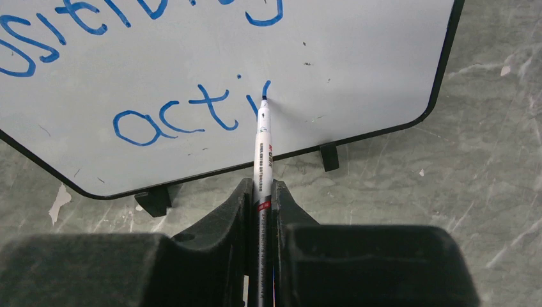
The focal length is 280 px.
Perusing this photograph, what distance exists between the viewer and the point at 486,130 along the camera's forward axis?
249 millimetres

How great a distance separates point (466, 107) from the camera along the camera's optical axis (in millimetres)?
252

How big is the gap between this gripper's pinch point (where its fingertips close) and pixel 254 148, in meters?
0.072

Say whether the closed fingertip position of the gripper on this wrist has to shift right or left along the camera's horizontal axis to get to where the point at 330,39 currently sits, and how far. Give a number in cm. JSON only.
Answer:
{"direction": "right", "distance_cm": 3.6}

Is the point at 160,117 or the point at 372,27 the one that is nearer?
the point at 372,27

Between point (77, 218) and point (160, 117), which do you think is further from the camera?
point (77, 218)

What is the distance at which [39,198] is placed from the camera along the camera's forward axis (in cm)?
27.2

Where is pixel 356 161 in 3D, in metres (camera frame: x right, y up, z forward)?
(0.073, -0.008, 0.254)

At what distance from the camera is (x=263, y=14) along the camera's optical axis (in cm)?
14.2

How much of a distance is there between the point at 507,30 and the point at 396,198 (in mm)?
188

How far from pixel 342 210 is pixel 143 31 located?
205 millimetres

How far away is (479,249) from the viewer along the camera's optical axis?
24.2cm

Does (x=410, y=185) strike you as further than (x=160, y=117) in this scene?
Yes

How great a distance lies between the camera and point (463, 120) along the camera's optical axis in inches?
9.88

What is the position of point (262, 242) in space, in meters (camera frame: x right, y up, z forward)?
(-0.006, -0.037, 0.114)

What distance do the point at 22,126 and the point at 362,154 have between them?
256 millimetres

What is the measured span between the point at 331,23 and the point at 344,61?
0.026 metres

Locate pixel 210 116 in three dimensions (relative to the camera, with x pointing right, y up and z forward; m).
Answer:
(-0.045, 0.025, 0.188)

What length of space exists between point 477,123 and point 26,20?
12.90 inches

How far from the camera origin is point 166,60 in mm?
155

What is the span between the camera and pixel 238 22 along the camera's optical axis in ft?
0.474

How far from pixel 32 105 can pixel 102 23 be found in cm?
7.8

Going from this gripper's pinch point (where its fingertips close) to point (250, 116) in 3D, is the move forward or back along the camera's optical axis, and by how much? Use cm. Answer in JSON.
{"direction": "forward", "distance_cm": 4.3}

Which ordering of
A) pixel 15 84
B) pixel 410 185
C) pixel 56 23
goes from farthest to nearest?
pixel 410 185, pixel 15 84, pixel 56 23

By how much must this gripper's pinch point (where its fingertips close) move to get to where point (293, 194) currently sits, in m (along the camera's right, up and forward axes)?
(0.022, -0.020, 0.106)

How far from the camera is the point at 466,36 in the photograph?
256 mm

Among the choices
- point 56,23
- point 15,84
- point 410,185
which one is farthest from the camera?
point 410,185
